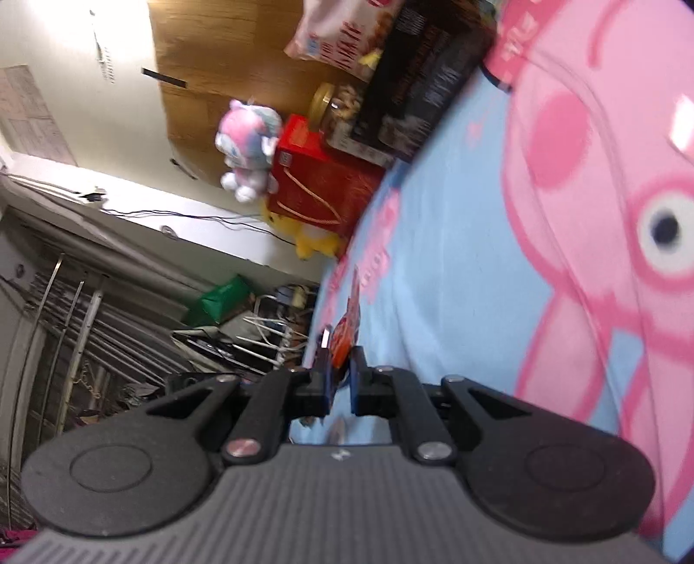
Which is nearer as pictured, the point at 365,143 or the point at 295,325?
the point at 365,143

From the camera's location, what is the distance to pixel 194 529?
3.3 cm

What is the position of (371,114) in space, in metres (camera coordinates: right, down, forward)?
(0.033, -0.177, 0.313)

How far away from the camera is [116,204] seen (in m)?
0.924

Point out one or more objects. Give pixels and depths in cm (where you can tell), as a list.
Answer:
- thin red snack packet [343, 343]
- jar [338, 109]: 43.7 cm
- red box [321, 187]: 58.2 cm
- blue bedsheet [434, 260]: 21.3 cm

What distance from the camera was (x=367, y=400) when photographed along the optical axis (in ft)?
0.300

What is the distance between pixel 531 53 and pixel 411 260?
0.184 metres

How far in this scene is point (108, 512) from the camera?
3.0cm

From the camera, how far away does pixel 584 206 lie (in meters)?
0.088

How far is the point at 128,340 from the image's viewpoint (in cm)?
199.1

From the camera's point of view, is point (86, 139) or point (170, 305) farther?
point (170, 305)

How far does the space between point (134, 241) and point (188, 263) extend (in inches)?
9.80

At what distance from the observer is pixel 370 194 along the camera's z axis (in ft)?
1.877

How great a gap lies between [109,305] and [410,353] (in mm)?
2476

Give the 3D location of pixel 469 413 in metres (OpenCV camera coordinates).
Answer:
(0.030, 0.031, 0.067)

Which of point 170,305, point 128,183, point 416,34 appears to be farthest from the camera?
point 170,305

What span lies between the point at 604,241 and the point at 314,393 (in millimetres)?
104

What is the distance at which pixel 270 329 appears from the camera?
105.0cm
